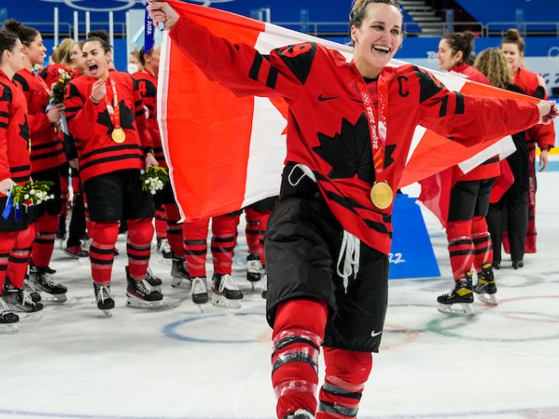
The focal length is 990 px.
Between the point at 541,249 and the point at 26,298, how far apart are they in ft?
13.4

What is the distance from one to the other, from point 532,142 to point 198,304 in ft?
9.67

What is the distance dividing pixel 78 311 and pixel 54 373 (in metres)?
1.44

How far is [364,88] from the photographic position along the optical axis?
9.20 ft

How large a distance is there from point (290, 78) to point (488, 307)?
3270 mm

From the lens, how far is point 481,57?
6254 millimetres

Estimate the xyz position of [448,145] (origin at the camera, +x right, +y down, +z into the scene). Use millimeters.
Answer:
(749, -283, 4374)

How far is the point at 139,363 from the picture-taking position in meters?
4.52

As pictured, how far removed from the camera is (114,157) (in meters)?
5.46

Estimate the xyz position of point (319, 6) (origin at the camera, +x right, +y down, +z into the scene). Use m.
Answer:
(0.74, -3.77, 18.38)

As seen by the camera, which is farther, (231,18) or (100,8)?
(100,8)

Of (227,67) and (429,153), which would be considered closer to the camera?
(227,67)

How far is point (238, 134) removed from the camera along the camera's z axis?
12.5 feet

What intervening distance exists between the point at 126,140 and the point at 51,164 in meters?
0.73

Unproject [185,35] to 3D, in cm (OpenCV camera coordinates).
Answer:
(-27, -50, 283)

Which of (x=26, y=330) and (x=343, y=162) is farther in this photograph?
(x=26, y=330)

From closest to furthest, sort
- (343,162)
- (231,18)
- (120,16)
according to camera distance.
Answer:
(343,162) < (231,18) < (120,16)

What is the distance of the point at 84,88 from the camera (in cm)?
550

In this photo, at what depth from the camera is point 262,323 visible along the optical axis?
539 centimetres

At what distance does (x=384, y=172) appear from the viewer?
2.81 meters

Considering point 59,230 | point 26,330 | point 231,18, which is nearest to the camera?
point 231,18

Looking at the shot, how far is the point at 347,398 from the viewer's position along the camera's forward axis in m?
2.78

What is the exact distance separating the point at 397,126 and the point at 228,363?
1926mm
